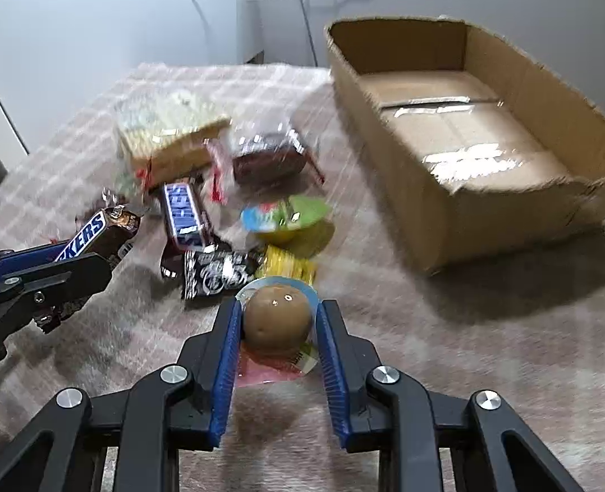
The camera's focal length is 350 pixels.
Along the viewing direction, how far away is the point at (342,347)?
3.9 inches.
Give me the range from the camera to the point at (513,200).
4.7 inches.
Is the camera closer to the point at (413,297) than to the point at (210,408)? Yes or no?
No.
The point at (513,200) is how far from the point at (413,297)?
2.7 inches.
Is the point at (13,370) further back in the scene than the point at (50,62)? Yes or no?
No.
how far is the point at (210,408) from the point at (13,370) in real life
6.7 inches.
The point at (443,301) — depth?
6.3 inches.
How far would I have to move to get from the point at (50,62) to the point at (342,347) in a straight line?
18.4 inches.
